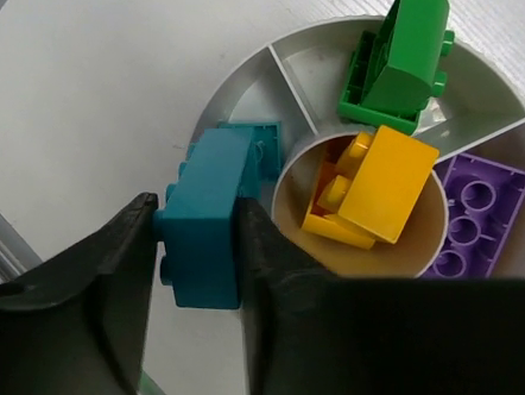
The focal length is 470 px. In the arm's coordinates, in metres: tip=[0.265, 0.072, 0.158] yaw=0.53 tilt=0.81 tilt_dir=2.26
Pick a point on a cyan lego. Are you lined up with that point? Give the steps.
Cyan lego: pixel (207, 245)
Spot straight below the gripper: (197, 204)
Error right in the picture ≈ 0.007 m
Error up in the picture ≈ -0.008 m
Picture right, in the arm's axes = (cos(yaw), sin(yaw)) = (cos(0.53), sin(0.53)) = (0.863, 0.506)
Picture up, in the arm's axes = (-sin(yaw), cos(yaw)) = (-0.506, 0.863)
Move = error right × picture right + error up × picture up = 0.007 × (0.863, 0.506) + (-0.008) × (-0.506, 0.863) = (0.010, -0.003) m
Goal = tip + move = (0.265, 0.072) + (0.010, -0.003) = (0.275, 0.069) m
Length of the move = √(0.010² + (-0.003)²) = 0.010 m
Lined up (within 0.02 m)? 0.010 < 0.02, so yes
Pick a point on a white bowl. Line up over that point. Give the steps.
White bowl: pixel (312, 74)
Spot straight below the gripper: (197, 204)
Error right in the picture ≈ 0.040 m
Error up in the picture ≈ 0.050 m
Picture right, in the arm's axes = (cos(yaw), sin(yaw)) = (cos(0.53), sin(0.53)) = (0.863, 0.506)
Picture up, in the arm's axes = (-sin(yaw), cos(yaw)) = (-0.506, 0.863)
Move = error right × picture right + error up × picture up = 0.040 × (0.863, 0.506) + 0.050 × (-0.506, 0.863) = (0.009, 0.063) m
Goal = tip + move = (0.265, 0.072) + (0.009, 0.063) = (0.274, 0.135) m
Length of the move = √(0.009² + 0.063²) = 0.064 m
Lined up already (within 0.02 m)? 0.064 ≥ 0.02, so no
